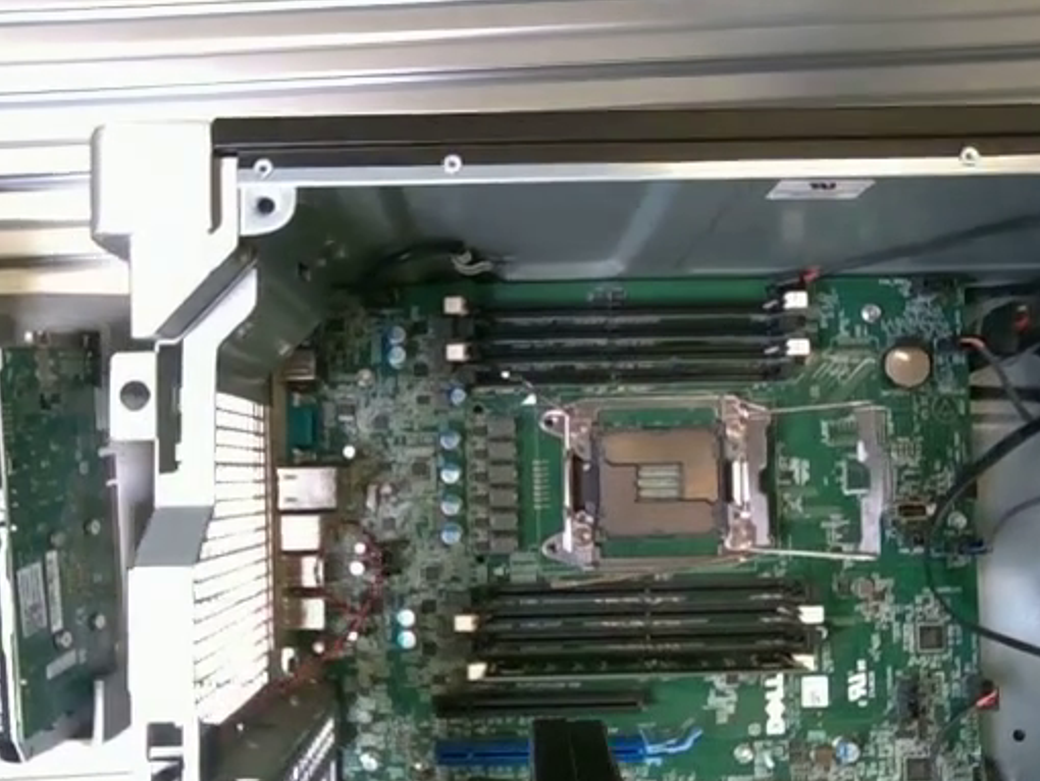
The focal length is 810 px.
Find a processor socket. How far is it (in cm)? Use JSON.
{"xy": [661, 472], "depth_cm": 35.6}
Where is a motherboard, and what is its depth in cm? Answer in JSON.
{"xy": [629, 502], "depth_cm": 35.5}
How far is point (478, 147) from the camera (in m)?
0.211
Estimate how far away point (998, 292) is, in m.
0.363
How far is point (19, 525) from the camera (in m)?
0.293
